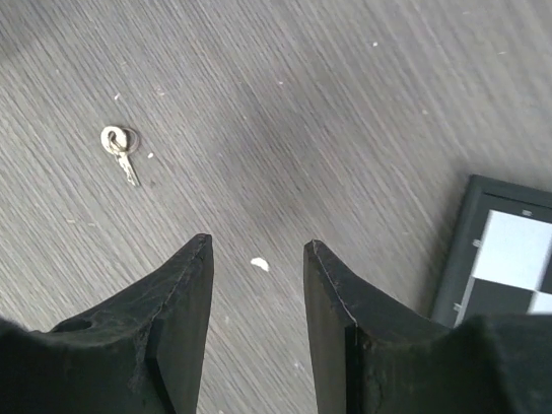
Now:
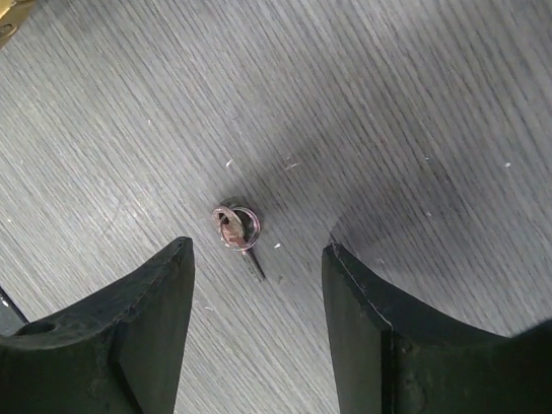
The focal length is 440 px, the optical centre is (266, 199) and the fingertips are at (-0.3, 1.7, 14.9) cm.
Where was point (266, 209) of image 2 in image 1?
[142, 127]
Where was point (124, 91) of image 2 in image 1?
[38, 49]
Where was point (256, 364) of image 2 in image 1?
[130, 271]
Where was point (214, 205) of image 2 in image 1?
[103, 129]
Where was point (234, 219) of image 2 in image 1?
[120, 134]
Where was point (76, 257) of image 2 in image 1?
out of view
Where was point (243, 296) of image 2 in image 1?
[121, 205]
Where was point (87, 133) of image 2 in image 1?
out of view
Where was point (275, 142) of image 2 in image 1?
[150, 79]
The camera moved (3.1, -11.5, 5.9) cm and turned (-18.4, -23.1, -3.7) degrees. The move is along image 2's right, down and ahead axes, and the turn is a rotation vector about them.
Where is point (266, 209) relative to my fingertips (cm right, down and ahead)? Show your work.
In image 1: (142, 127)
Lens distortion: small
Corrected for the turn = (142, 127) rotated by (18.4, 23.1, 3.7) degrees = (331, -32)
Disparity in y = -32 − 209 = -241 px
Pixels from centre = -32 − 199 = -231 px
Depth = (focal length × move down − pixels from centre × move ahead) / disparity = (440 × (-11.5) − (-231) × 5.9) / (-241) = (-5060 − (-1362.9)) / (-241) = -3697.1 / (-241) = 15.3 cm
Right of the camera = (x − centre x) × depth / focal length = (266 − 266) × 15.3 / 440 = 0.0 cm
Down from the camera = (y − centre y) × depth / focal length = (209 − 199) × 15.3 / 440 = 0.3 cm
From the fingertips = (right, down, depth) − fingertips = (0.0, 0.3, 15.3) − (-0.3, 1.7, 14.9) = (0.3, -1.4, 0.4) cm
Between the fingers? maybe
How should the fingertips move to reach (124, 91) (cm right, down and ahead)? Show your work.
In image 1: (38, 49)
Lens distortion: small
Corrected for the turn = (38, 49) rotated by (18.4, 23.1, 3.7) degrees = (229, -115)
Disparity in y = -115 − 91 = -206 px
Pixels from centre = -115 − 199 = -314 px
Depth = (focal length × move down − pixels from centre × move ahead) / disparity = (440 × (-11.5) − (-314) × 5.9) / (-206) = (-5060 − (-1852.6)) / (-206) = -3207.4 / (-206) = 15.6 cm
Right of the camera = (x − centre x) × depth / focal length = (124 − 266) × 15.6 / 440 = -5.0 cm
Down from the camera = (y − centre y) × depth / focal length = (91 − 199) × 15.6 / 440 = -3.8 cm
From the fingertips = (right, down, depth) − fingertips = (-5.0, -3.8, 15.6) − (-0.3, 1.7, 14.9) = (-4.7, -5.5, 0.7) cm
Between the fingers? no
